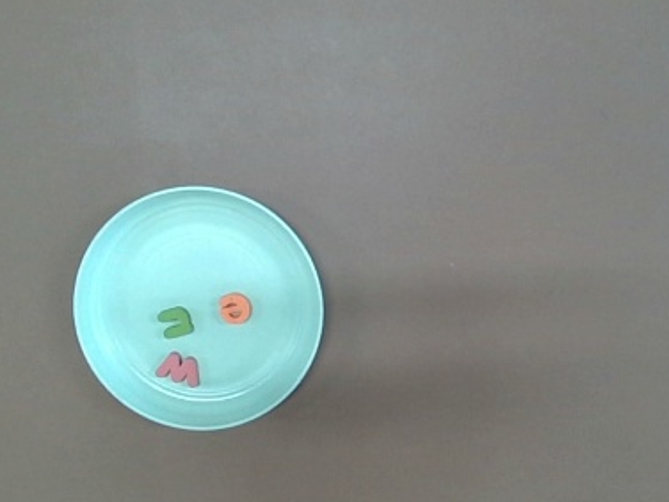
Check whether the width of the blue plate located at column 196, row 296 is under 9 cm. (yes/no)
No.
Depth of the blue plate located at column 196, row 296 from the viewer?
Roughly 22.3 in from the viewpoint.
